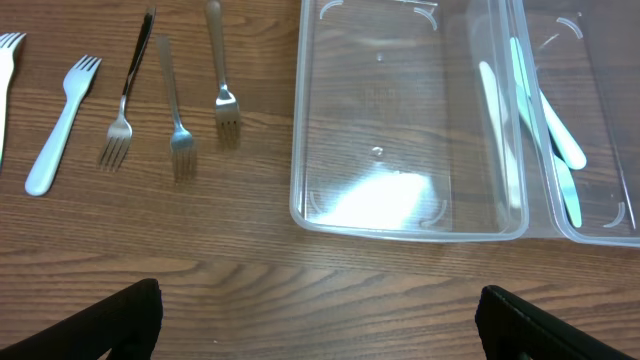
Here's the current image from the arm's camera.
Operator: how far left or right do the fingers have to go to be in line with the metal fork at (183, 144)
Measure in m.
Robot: left: 0.143 m
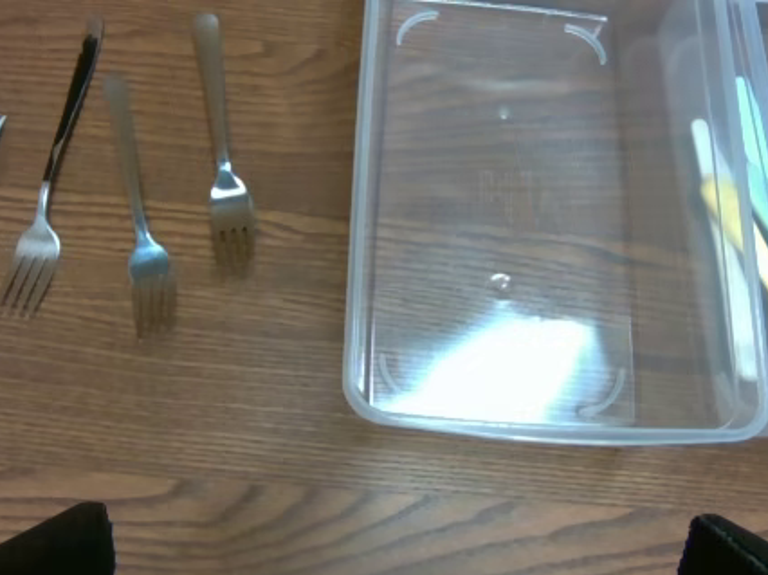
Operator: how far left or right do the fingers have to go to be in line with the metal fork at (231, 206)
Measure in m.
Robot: left: 0.101 m
